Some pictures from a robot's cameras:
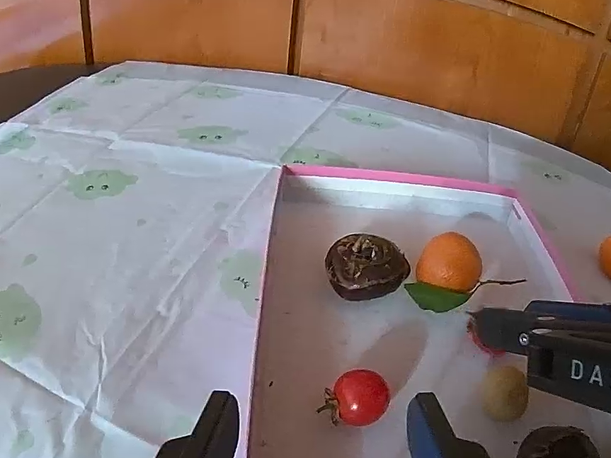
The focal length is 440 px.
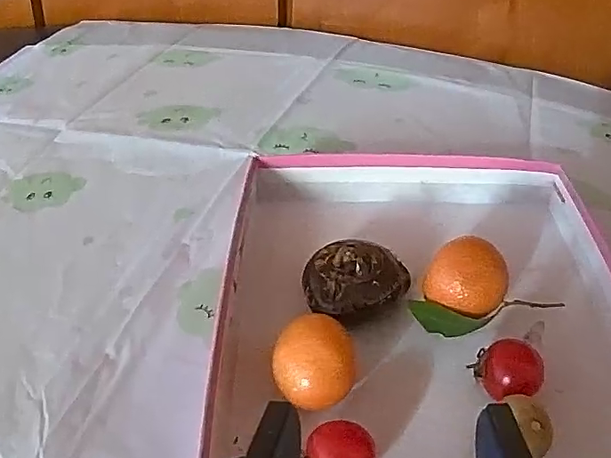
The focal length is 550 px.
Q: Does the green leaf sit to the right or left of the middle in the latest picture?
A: right
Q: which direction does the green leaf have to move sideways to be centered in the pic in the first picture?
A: left
